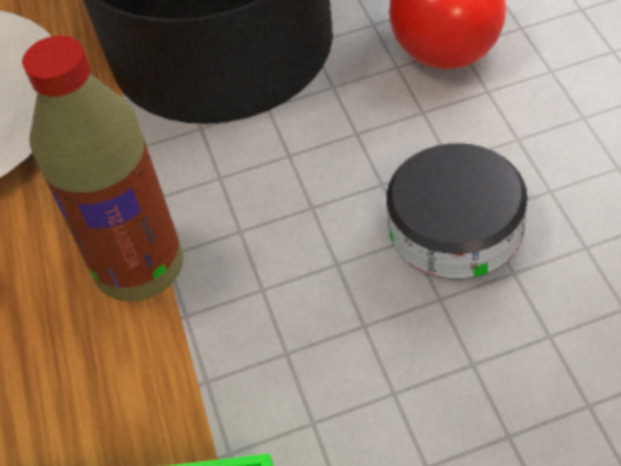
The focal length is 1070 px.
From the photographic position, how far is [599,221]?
653 mm

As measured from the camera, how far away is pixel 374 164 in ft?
2.30

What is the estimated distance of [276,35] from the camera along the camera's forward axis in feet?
2.27

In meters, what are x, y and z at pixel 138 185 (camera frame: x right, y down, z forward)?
(-0.094, -0.026, 0.587)

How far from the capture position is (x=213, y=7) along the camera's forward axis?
80.5 centimetres

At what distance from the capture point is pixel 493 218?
2.033ft

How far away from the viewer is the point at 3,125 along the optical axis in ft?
2.47

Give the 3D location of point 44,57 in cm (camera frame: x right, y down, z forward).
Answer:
(-13.1, -8.7, 53.3)

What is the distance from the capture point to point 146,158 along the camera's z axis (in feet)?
1.94

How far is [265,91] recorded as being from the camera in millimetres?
724

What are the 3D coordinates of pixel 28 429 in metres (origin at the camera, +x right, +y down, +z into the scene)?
(-0.158, 0.110, 0.610)

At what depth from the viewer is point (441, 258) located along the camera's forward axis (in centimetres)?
62.0
